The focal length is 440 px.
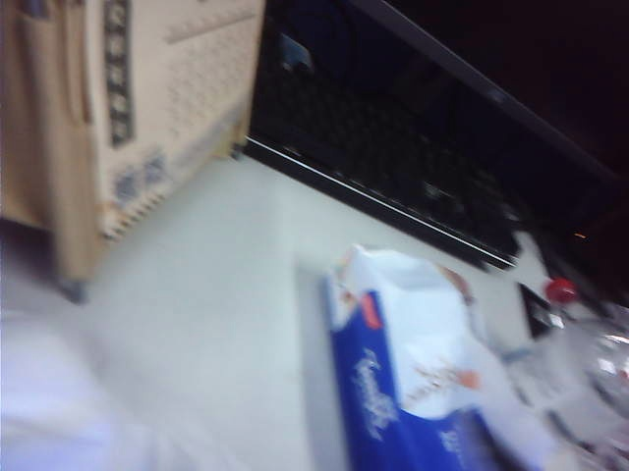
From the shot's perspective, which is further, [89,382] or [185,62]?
[185,62]

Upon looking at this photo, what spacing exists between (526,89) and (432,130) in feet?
0.378

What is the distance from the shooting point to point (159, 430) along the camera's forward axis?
0.198 meters

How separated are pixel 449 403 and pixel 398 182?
0.242 meters

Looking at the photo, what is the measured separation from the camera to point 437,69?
1.710 feet

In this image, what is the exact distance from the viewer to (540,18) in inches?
16.29

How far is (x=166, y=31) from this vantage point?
20.2 centimetres

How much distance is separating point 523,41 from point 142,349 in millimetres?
427

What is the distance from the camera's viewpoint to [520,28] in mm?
419

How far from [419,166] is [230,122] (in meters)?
0.234

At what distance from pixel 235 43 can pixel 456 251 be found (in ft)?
1.106

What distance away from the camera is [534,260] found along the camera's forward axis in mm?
661

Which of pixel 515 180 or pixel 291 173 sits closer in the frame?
pixel 291 173

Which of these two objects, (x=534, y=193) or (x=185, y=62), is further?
(x=534, y=193)

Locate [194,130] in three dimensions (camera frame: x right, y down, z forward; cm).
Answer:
(-7.6, -6.3, 26.3)

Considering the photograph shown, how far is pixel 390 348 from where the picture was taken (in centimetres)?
24.4

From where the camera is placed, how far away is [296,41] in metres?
0.525

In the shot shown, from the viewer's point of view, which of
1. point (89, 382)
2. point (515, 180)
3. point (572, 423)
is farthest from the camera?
point (515, 180)

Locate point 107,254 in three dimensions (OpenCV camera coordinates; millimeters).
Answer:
(-114, 9, 237)

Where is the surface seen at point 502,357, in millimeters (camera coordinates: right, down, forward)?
(170, 115, 424)

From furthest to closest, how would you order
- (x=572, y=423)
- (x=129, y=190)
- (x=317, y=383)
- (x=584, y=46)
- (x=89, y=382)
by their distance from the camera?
1. (x=584, y=46)
2. (x=572, y=423)
3. (x=317, y=383)
4. (x=129, y=190)
5. (x=89, y=382)

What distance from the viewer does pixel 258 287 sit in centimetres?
28.9

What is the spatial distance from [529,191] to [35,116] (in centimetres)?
73.8
